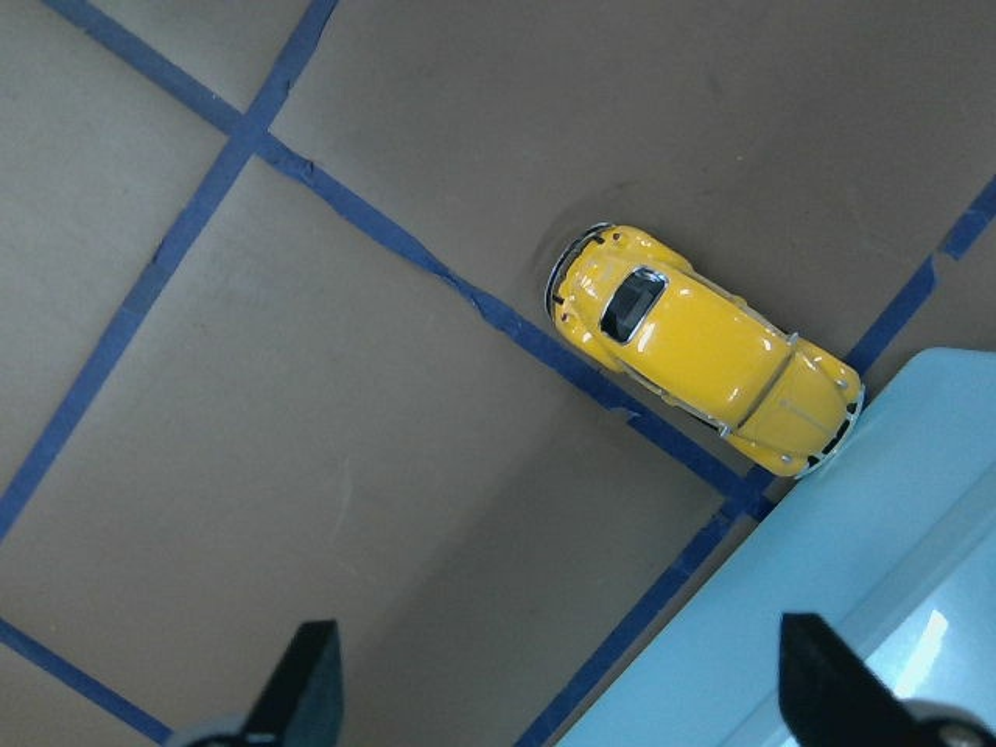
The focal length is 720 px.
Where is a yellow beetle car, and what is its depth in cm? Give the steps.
Position in the image: (627, 299)
Edges: (562, 257), (839, 441)
Apparent size = sqrt((839 - 562)**2 + (441 - 257)**2) = 333 px
Actual size ~ 12.4 cm
Depth = focal length * actual size / apparent size = 720 * 12.4 / 333 = 26.8 cm
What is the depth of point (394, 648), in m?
0.310
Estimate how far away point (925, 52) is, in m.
0.256
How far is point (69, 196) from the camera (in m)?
0.278
